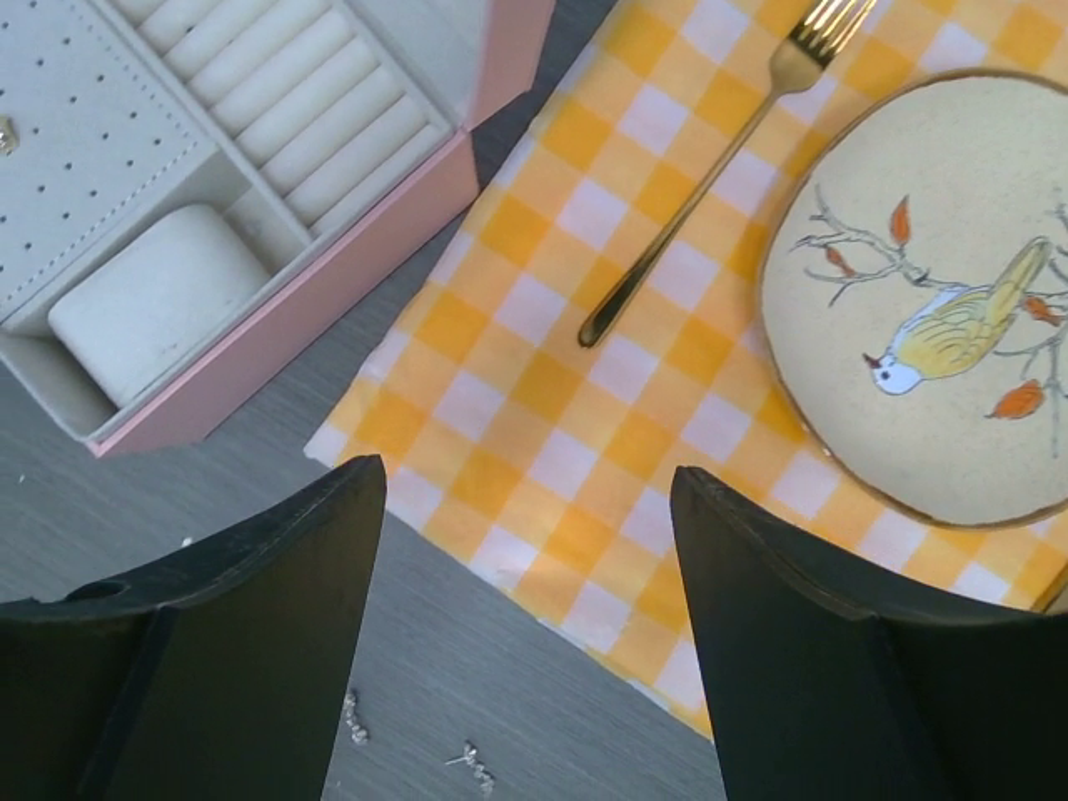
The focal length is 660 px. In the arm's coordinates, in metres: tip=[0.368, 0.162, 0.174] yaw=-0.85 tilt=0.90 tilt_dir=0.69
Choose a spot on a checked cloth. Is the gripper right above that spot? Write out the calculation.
Checked cloth: at (568, 419)
Where the gripper would land: (516, 446)
Gap right in the image ≈ 0.023 m
Gap up in the image ≈ 0.013 m
Image right, in the arm's axes = (cos(yaw), sin(yaw)) = (cos(-0.85), sin(-0.85)) = (0.660, -0.751)
Image up, in the arm's axes = (-sin(yaw), cos(yaw)) = (0.751, 0.660)
Move = gap right × image right + gap up × image up = 0.023 × (0.660, -0.751) + 0.013 × (0.751, 0.660) = (0.025, -0.009) m
Target = tip + move = (0.368, 0.162) + (0.025, -0.009) = (0.393, 0.153) m
Distance to move = √(0.025² + (-0.009)²) = 0.027 m
Lined up (within 0.02 m)? 0.027 ≥ 0.02, so no
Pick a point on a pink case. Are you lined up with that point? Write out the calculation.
Pink case: at (302, 301)
Where the gripper would land: (516, 446)
Gap right in the image ≈ -0.079 m
Gap up in the image ≈ 0.055 m
Image right, in the arm's axes = (cos(yaw), sin(yaw)) = (cos(-0.85), sin(-0.85)) = (0.660, -0.751)
Image up, in the arm's axes = (-sin(yaw), cos(yaw)) = (0.751, 0.660)
Move = gap right × image right + gap up × image up = -0.079 × (0.660, -0.751) + 0.055 × (0.751, 0.660) = (-0.011, 0.096) m
Target = tip + move = (0.368, 0.162) + (-0.011, 0.096) = (0.357, 0.258) m
Distance to move = √((-0.011)² + 0.096²) = 0.097 m
Lined up (within 0.02 m)? 0.097 ≥ 0.02, so no
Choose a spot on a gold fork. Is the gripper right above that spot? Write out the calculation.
Gold fork: at (798, 65)
Where the gripper would land: (516, 446)
Gap right in the image ≈ 0.126 m
Gap up in the image ≈ 0.174 m
Image right, in the arm's axes = (cos(yaw), sin(yaw)) = (cos(-0.85), sin(-0.85)) = (0.660, -0.751)
Image up, in the arm's axes = (-sin(yaw), cos(yaw)) = (0.751, 0.660)
Move = gap right × image right + gap up × image up = 0.126 × (0.660, -0.751) + 0.174 × (0.751, 0.660) = (0.214, 0.020) m
Target = tip + move = (0.368, 0.162) + (0.214, 0.020) = (0.582, 0.182) m
Distance to move = √(0.214² + 0.020²) = 0.215 m
Lined up (within 0.02 m)? 0.215 ≥ 0.02, so no
